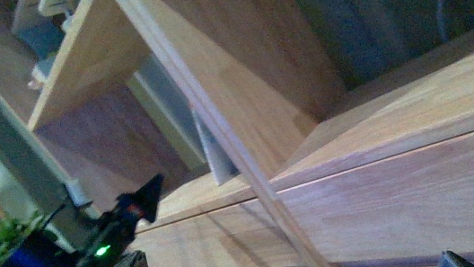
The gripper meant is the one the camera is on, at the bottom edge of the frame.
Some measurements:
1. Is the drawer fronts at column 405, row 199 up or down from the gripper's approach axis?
down
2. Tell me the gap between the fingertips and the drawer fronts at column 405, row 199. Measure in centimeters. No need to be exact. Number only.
30
